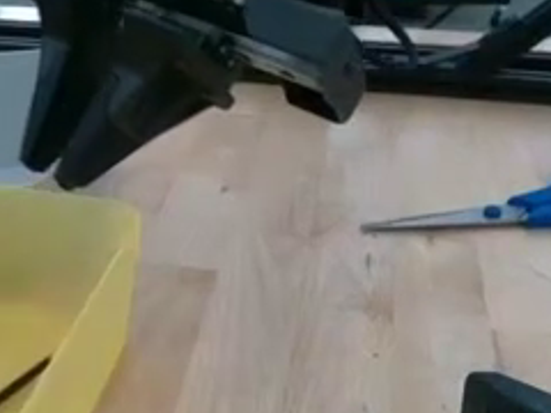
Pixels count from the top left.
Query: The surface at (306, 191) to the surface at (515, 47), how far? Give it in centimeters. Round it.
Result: Approximately 25 cm
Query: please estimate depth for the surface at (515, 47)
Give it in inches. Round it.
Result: Approximately 25 in
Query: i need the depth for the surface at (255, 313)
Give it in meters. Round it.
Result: Approximately 0.38 m
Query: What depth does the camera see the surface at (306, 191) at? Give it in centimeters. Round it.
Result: Approximately 49 cm
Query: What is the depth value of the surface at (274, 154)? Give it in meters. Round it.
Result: Approximately 0.54 m
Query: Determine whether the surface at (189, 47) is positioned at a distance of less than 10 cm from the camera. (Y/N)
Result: N
